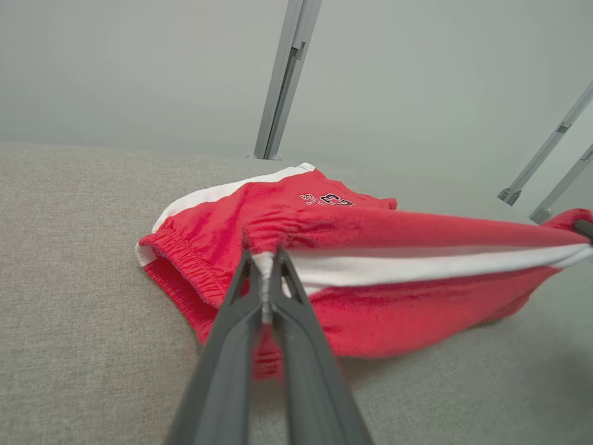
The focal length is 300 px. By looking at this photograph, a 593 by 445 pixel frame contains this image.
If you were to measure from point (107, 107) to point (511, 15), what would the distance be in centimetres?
95.2

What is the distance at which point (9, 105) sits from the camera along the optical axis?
1.682 feet

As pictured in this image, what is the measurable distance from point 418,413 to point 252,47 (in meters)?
0.657

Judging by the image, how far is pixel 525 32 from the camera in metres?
0.807

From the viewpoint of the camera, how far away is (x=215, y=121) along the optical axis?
2.231 feet

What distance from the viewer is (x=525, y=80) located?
910mm

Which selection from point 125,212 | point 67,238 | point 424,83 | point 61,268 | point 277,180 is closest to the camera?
point 61,268

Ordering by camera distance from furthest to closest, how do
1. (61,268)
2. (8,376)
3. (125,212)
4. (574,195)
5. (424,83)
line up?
(574,195) → (424,83) → (125,212) → (61,268) → (8,376)

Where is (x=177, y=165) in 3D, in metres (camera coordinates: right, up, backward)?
(-0.148, 0.071, -0.371)

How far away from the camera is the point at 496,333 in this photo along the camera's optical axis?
0.937ft

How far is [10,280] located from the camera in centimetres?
18.1

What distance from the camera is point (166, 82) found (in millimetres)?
596

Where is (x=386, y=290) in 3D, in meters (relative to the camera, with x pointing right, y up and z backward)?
(0.046, -0.035, -0.158)

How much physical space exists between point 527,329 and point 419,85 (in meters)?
0.686

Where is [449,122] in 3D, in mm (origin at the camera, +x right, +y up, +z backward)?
(444, 290, -925)

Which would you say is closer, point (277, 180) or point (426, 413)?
point (426, 413)

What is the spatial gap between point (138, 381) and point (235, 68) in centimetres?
62.2

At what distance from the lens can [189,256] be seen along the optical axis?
0.207 meters

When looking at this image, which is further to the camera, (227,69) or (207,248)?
(227,69)

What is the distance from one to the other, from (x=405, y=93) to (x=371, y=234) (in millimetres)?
789

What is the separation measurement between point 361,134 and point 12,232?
78.7 centimetres

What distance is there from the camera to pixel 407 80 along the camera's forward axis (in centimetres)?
78.8

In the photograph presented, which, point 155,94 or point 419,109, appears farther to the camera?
point 419,109
